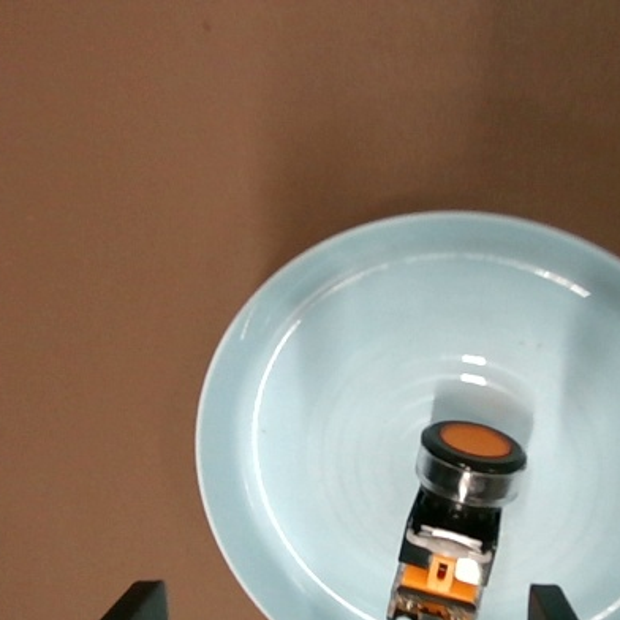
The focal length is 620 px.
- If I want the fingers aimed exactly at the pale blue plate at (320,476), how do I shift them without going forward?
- left 0.6 inches, up 0.9 inches
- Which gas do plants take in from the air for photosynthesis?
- Carbon dioxide
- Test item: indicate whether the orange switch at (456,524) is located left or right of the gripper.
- right
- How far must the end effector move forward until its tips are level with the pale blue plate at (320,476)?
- 2.6 inches
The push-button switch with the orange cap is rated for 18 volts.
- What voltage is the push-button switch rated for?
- The push-button switch is rated for 18 volts.
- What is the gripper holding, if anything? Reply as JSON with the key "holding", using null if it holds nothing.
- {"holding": null}
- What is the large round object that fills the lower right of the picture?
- It is a glossy pale blue plate or shallow dish.
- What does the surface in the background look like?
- It is a plain, flat brown surface.
